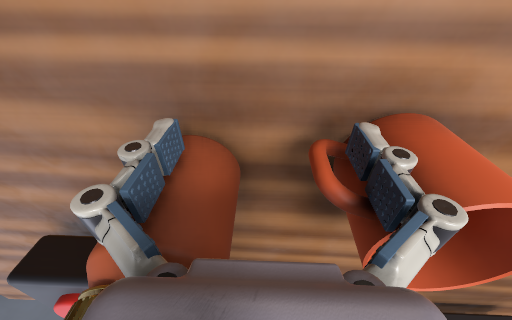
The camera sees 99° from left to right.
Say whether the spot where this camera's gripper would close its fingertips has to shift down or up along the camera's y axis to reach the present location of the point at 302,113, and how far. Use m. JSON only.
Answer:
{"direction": "up", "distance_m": 0.019}

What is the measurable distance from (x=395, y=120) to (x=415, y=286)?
11.1 centimetres

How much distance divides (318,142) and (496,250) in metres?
0.125

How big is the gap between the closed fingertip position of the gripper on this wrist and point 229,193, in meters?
0.048

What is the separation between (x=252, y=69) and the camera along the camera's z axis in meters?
0.142

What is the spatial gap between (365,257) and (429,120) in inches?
3.97

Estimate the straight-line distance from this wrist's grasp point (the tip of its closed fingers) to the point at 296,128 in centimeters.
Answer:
4.1

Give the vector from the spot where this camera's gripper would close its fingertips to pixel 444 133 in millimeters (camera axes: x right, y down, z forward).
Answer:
(109, 0, -7)

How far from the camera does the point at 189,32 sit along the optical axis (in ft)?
0.427

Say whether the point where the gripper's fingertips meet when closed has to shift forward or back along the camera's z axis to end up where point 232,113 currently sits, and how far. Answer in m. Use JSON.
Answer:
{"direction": "forward", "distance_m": 0.024}

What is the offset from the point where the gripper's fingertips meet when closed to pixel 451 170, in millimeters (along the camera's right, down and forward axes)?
(90, 21, -33)

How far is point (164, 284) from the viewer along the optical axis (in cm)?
4.8

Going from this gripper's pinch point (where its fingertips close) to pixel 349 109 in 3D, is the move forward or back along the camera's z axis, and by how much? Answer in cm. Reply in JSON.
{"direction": "forward", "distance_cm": 1.8}

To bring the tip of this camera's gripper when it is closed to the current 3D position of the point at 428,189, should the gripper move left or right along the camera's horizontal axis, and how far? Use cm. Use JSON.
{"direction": "right", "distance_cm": 7.7}

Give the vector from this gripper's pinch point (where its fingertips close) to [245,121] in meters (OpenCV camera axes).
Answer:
(-0.014, -0.014, 0.028)

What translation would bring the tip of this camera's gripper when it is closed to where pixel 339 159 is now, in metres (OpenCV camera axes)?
(0.060, 0.015, 0.032)

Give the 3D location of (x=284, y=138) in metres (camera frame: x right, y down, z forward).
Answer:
(0.023, -0.017, 0.175)

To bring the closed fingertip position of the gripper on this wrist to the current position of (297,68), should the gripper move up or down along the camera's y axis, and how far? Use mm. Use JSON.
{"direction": "up", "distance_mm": 43}

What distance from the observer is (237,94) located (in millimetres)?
153

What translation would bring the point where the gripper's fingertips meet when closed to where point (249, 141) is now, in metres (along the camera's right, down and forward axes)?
(-0.011, 0.001, 0.039)
